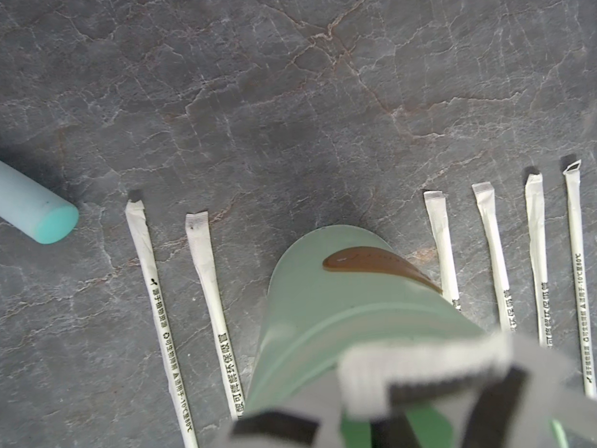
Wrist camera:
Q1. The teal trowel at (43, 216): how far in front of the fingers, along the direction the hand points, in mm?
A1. Roughly 98 mm ahead of the tips.

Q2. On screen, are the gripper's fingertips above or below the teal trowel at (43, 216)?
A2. In the frame, the gripper's fingertips are below the teal trowel at (43, 216).

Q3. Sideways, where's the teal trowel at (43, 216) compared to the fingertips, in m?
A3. That's 0.17 m left.

